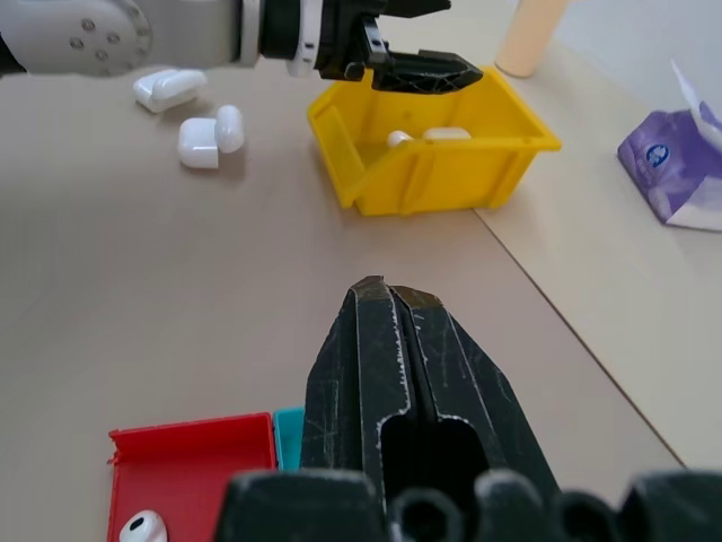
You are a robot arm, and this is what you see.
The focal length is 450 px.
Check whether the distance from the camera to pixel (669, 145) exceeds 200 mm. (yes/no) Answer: Yes.
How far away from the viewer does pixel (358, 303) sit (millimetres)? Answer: Roughly 76 mm.
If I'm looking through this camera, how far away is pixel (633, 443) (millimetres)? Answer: Roughly 271 mm.
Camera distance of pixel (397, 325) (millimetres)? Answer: Roughly 71 mm.
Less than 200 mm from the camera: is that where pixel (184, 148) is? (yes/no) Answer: No.
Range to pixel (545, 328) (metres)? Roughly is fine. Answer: Roughly 0.32 m.
